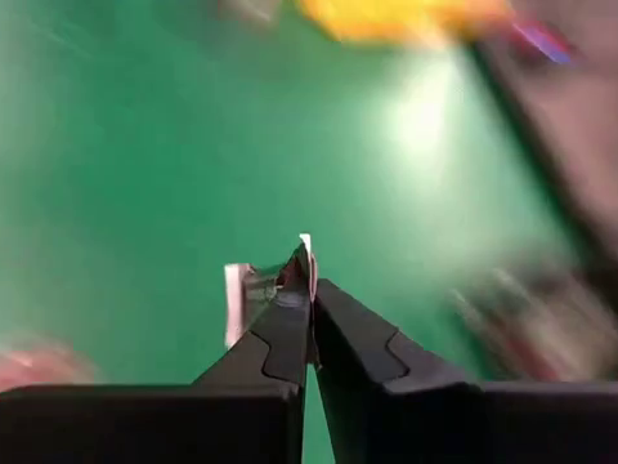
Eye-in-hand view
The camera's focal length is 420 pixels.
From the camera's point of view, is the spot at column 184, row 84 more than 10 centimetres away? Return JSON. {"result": true}
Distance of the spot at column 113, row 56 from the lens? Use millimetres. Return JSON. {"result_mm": 238}
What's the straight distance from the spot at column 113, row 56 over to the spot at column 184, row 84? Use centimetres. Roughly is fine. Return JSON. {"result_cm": 4}
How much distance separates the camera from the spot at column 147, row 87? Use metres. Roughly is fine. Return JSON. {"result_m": 0.24}
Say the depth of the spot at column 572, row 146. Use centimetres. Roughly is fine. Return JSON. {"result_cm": 40}
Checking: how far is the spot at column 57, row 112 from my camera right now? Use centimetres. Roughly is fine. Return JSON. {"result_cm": 21}
